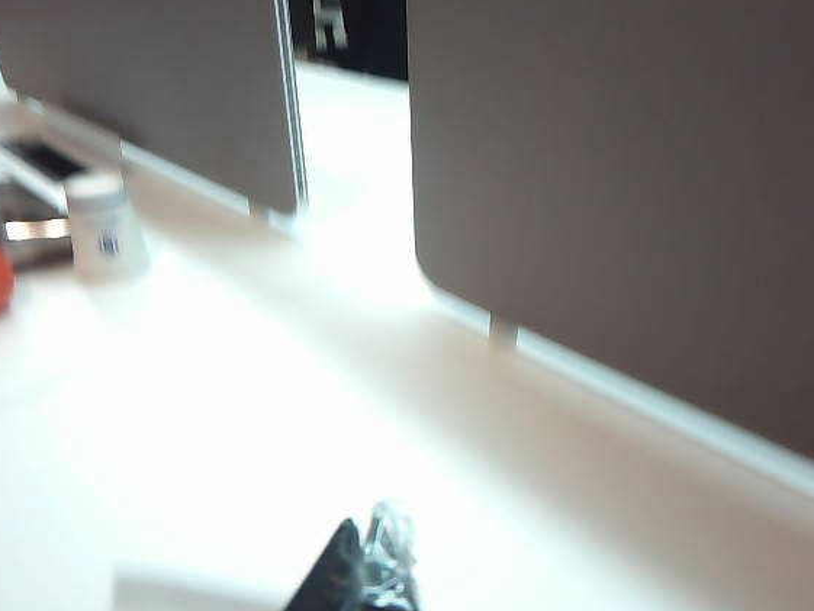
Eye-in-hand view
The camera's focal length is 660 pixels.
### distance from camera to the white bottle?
66.1 cm

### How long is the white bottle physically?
10.7 cm

